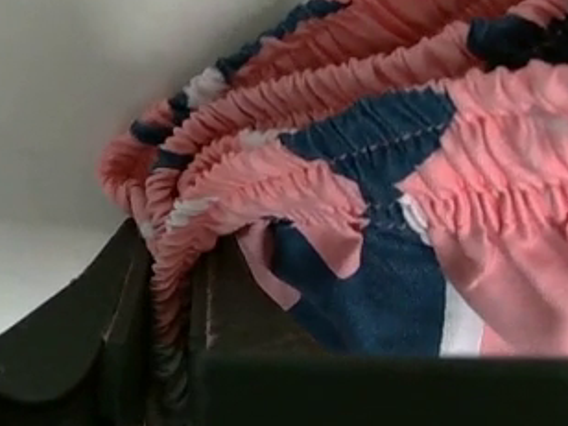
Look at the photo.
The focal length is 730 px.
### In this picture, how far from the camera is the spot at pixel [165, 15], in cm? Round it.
I'd estimate 12 cm.

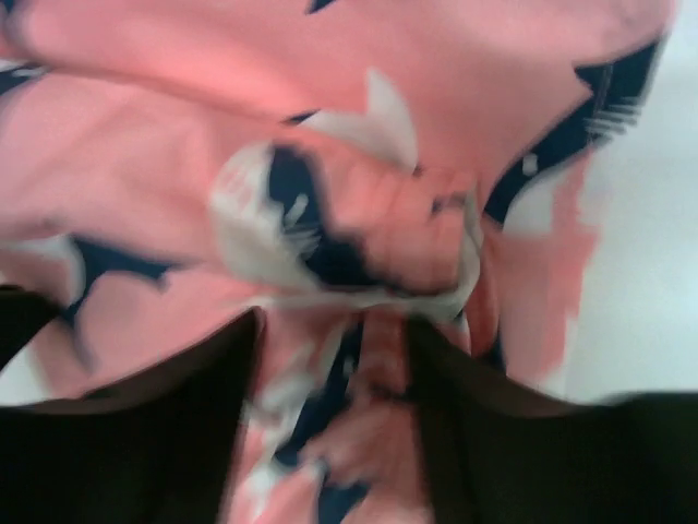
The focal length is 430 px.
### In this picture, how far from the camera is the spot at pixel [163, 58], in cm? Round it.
I'd estimate 14 cm.

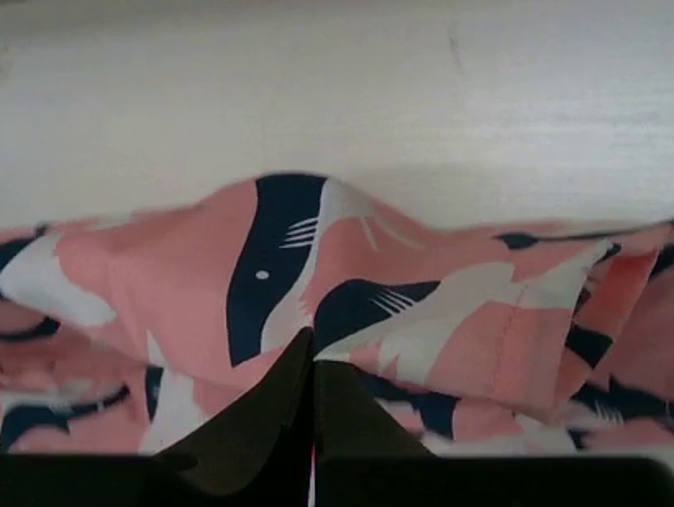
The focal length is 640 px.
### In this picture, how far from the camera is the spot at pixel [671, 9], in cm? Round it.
I'd estimate 28 cm.

